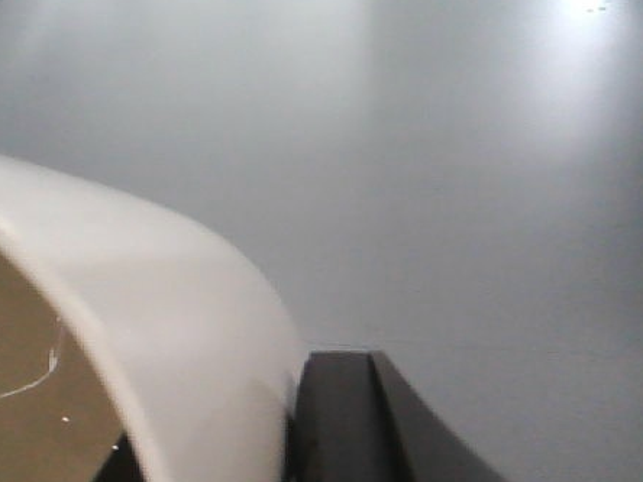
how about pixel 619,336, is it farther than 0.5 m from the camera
yes

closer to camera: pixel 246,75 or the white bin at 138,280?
the white bin at 138,280

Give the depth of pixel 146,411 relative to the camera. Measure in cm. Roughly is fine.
about 7 cm

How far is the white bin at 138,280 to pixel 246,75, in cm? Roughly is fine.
about 199 cm

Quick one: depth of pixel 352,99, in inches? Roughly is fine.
about 74 in

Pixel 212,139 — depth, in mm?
about 1821 mm

